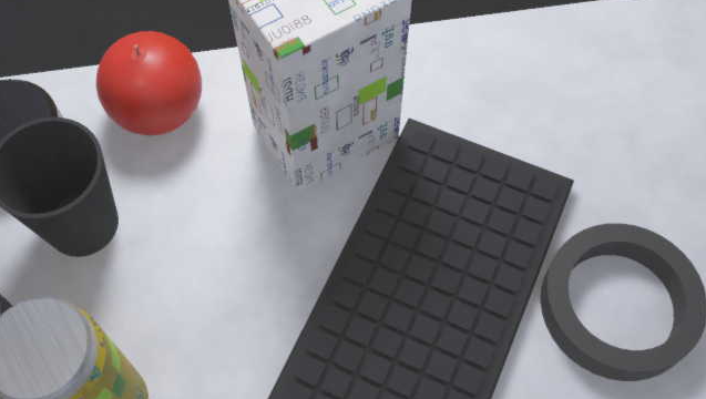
Input: i need the depth for the cup at (52, 181)
Measure in cm. Leave out the unit.
Output: 59.2
Input: What's the depth to the box at (323, 52), in cm? Leave out the unit.
Output: 49.1
Input: depth of the jar at (64, 374)
Measure in cm. Leave out the unit.
Output: 42.3
Input: what depth is the surface at (33, 69) at
Measure in cm. Leave out the unit.
Output: 168.6
Input: distance the cup at (52, 181) and the jar at (64, 374)
Measure in cm. Leave out the unit.
Output: 20.9
Input: How much greater is the camera distance to the surface at (512, 279) than to the surface at (94, 379), in cm? Leave out the unit.
Output: 13.1
